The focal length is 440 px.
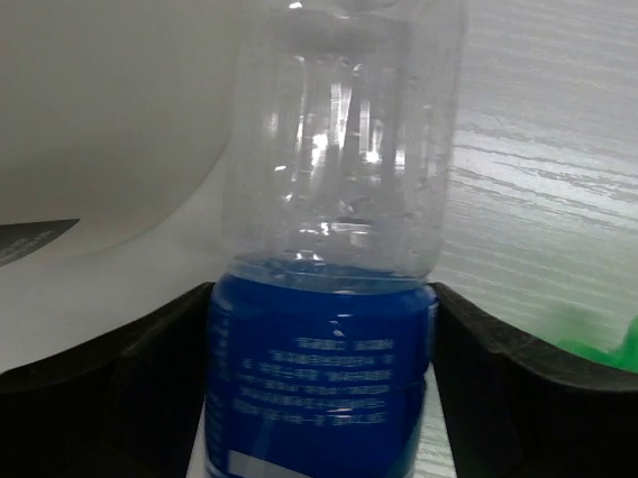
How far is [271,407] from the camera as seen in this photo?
10.4 centimetres

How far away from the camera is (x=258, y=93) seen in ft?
0.528

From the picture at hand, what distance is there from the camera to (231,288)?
0.373ft

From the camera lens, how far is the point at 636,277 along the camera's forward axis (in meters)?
0.150

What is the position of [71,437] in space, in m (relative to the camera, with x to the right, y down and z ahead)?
(-0.038, 0.030, 0.068)

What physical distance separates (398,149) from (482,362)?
8.9cm

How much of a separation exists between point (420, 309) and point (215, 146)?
9.1 centimetres

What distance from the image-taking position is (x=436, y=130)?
6.17 inches

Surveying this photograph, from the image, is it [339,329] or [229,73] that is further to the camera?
[229,73]

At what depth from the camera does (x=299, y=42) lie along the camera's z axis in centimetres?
15.8

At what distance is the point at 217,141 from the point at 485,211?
9.9 centimetres

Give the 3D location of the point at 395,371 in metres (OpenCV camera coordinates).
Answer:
(0.019, 0.033, 0.108)

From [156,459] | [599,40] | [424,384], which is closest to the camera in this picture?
[156,459]

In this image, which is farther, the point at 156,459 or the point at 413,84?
the point at 413,84

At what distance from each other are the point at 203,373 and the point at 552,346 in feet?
0.318

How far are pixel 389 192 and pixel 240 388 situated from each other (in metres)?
0.086

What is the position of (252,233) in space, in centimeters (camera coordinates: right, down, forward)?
(-2.4, -0.2, 16.3)

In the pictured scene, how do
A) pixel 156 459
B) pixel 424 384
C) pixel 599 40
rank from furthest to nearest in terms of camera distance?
pixel 599 40
pixel 424 384
pixel 156 459

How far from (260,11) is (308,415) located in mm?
138

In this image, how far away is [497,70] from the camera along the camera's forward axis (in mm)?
154

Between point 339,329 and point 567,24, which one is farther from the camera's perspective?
point 567,24

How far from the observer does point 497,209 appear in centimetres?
15.5

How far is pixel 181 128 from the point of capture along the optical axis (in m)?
0.129
